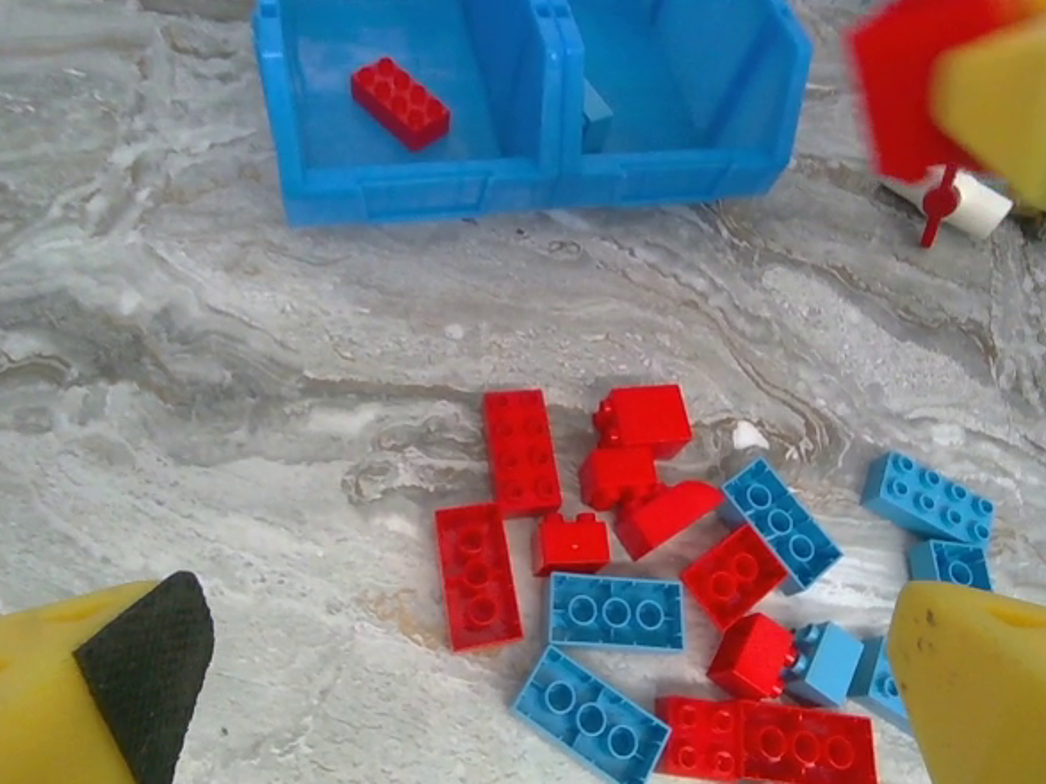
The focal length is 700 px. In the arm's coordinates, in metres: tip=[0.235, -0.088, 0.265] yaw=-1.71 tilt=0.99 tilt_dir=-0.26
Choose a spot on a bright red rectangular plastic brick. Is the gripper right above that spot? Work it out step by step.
Bright red rectangular plastic brick: at (521, 455)
Where the gripper would land: (442, 720)
Error right in the image ≈ 0.031 m
Error up in the image ≈ 0.119 m
Image right, in the arm's axes = (cos(yaw), sin(yaw)) = (cos(-1.71), sin(-1.71)) = (-0.139, -0.990)
Image up, in the arm's axes = (-sin(yaw), cos(yaw)) = (0.990, -0.139)
Move = error right × image right + error up × image up = 0.031 × (-0.139, -0.990) + 0.119 × (0.990, -0.139) = (0.114, -0.047) m
New position = tip + move = (0.235, -0.088) + (0.114, -0.047) = (0.349, -0.135) m
Length of the move = √(0.114² + (-0.047)²) = 0.123 m
Lined up (within 0.02 m)? 0.123 ≥ 0.02, so no
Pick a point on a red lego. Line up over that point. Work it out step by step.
Red lego: at (384, 88)
Where the gripper would land: (442, 720)
Error right in the image ≈ -0.064 m
Error up in the image ≈ 0.365 m
Image right, in the arm's axes = (cos(yaw), sin(yaw)) = (cos(-1.71), sin(-1.71)) = (-0.139, -0.990)
Image up, in the arm's axes = (-sin(yaw), cos(yaw)) = (0.990, -0.139)
Move = error right × image right + error up × image up = -0.064 × (-0.139, -0.990) + 0.365 × (0.990, -0.139) = (0.370, 0.013) m
New position = tip + move = (0.235, -0.088) + (0.370, 0.013) = (0.605, -0.075) m
Length of the move = √(0.370² + 0.013²) = 0.370 m
Lined up before moving (within 0.02 m)? 0.370 ≥ 0.02, so no
